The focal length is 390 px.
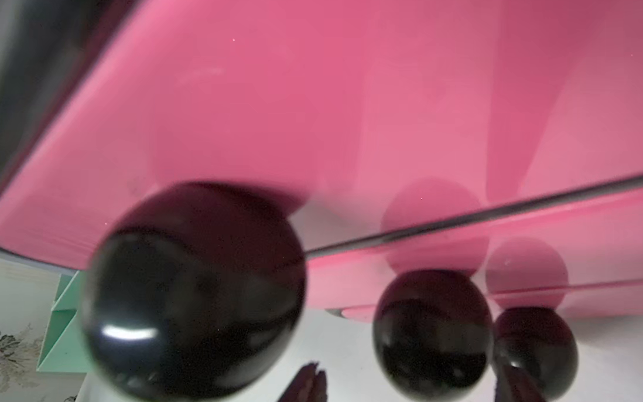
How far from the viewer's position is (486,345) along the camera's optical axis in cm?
9.3

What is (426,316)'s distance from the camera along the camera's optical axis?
0.09 meters

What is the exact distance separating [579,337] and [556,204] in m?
0.12

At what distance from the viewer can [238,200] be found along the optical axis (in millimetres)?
66

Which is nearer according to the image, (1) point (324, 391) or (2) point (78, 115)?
(2) point (78, 115)

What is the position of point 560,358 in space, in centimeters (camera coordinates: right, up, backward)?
(7.5, -4.6, -11.6)

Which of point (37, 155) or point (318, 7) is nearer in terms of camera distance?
point (318, 7)

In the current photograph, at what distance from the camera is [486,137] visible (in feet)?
0.16

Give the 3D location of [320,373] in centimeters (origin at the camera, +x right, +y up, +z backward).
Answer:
(0.1, -3.7, -9.7)

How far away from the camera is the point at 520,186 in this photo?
5.8 centimetres

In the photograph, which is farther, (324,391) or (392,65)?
(324,391)

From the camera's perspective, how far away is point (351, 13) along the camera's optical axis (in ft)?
0.12

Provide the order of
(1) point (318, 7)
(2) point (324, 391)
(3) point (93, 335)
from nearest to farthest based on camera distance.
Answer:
1. (1) point (318, 7)
2. (3) point (93, 335)
3. (2) point (324, 391)

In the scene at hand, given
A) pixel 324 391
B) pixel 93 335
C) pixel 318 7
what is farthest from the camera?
pixel 324 391

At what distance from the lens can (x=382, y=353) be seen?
99 millimetres

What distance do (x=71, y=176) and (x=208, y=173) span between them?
2.4 centimetres

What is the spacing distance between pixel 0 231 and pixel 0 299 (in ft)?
2.05

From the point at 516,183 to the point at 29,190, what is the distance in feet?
0.28

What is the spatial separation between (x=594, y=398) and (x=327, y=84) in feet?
0.53

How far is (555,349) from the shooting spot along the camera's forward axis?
4.55 inches

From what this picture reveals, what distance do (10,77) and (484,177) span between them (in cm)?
6.2

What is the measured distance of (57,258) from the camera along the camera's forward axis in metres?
0.13

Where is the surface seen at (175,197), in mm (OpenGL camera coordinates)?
(-21, 1, -65)
